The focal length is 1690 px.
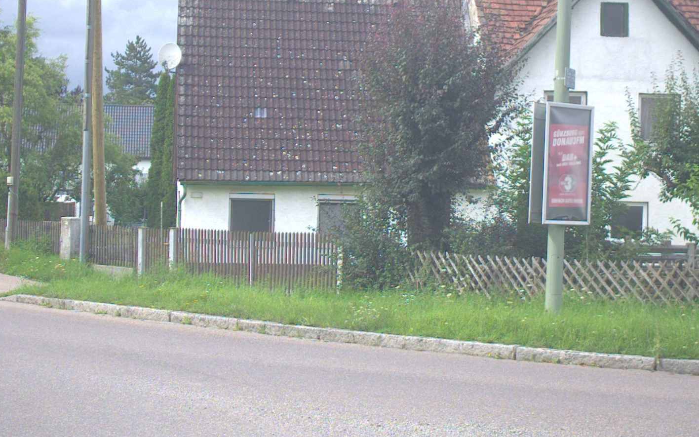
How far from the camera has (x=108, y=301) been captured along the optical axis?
2080cm

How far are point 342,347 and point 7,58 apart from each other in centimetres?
5066

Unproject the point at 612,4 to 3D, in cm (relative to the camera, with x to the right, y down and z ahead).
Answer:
(623, -502, 4016)

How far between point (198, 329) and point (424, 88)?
780 cm

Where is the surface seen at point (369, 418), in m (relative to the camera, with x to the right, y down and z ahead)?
(0.14, 1.33, 11.34)

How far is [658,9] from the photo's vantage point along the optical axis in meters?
40.3

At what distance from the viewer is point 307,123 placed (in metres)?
40.2

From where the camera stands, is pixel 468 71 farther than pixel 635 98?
No

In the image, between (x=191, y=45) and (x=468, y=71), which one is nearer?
(x=468, y=71)

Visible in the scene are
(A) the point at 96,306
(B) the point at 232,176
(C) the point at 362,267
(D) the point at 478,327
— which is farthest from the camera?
(B) the point at 232,176

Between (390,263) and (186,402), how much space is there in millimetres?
14350

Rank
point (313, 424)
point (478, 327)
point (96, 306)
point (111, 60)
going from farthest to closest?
point (111, 60), point (96, 306), point (478, 327), point (313, 424)

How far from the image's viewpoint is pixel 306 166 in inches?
1547

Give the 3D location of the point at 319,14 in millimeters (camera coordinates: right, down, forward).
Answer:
(-769, -5131, 42700)

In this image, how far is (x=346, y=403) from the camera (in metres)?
12.1

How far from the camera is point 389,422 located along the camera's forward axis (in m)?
11.1

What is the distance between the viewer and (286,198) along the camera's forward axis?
3945cm

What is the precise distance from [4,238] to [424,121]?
15975mm

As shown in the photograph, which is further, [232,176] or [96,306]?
[232,176]

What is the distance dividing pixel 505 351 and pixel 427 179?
9.60m

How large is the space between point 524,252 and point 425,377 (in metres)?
11.8

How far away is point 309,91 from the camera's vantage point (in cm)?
4093

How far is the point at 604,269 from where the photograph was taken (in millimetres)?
22866
